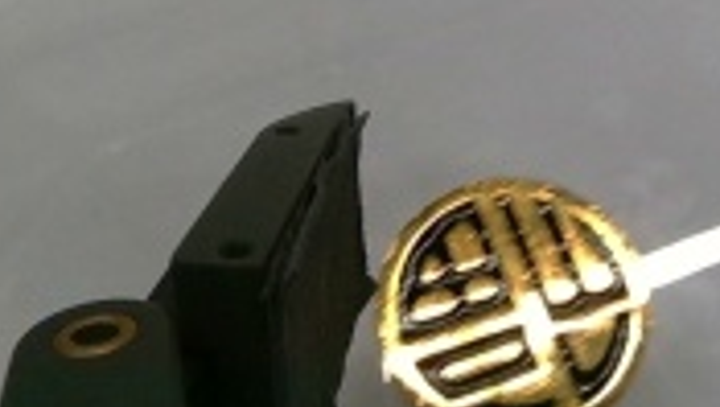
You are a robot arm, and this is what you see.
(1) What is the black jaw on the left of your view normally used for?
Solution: It is normally used for gripping and holding objects.
(2) Compute the depth of the spot at pixel (495, 228) in camera coordinates. Measure in millimeters.
Solution: 111 millimeters
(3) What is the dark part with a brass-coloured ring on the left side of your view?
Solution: Part of your gripper
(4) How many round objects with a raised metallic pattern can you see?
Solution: There is one.
(5) Which is farther away in this picture, the round gold-and-black emblem knob at pixel (512, 310) or the spot at pixel (627, 129)?
Solution: The spot at pixel (627, 129)
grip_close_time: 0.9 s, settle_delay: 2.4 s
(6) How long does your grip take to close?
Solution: Your grip takes 0.9 s to close.
